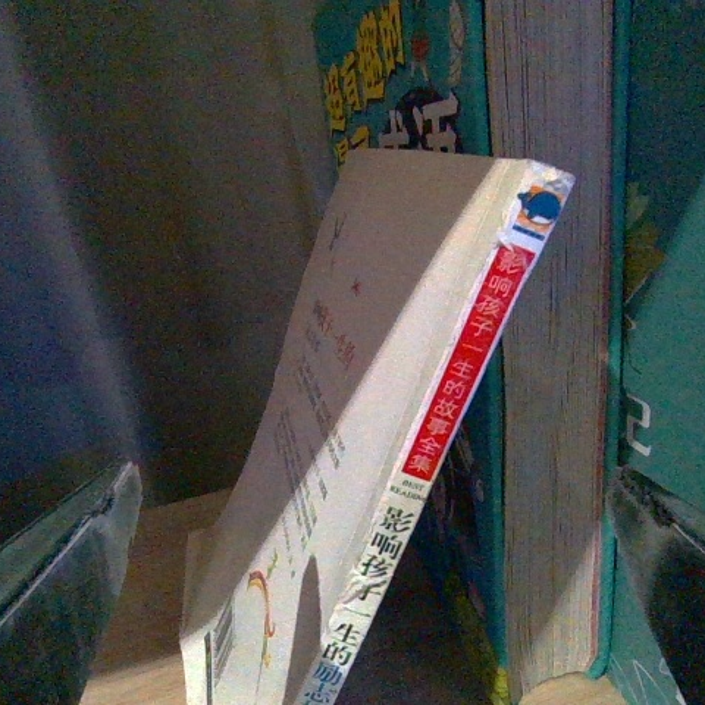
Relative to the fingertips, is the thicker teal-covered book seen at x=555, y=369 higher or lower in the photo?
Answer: Higher
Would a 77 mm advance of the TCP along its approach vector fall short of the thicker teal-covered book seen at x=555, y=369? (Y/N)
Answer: N
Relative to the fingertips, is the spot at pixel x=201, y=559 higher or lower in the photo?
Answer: Lower
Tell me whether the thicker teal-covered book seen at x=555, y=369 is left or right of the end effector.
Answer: Right
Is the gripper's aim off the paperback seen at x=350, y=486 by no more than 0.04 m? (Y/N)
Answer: Y
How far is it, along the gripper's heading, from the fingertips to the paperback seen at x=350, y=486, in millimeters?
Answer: 20 mm
